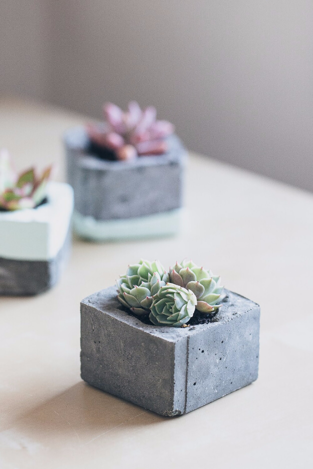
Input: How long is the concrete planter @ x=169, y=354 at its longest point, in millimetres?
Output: 93 mm
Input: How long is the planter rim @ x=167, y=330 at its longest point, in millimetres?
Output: 94 mm
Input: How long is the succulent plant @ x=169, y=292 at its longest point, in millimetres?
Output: 54 mm
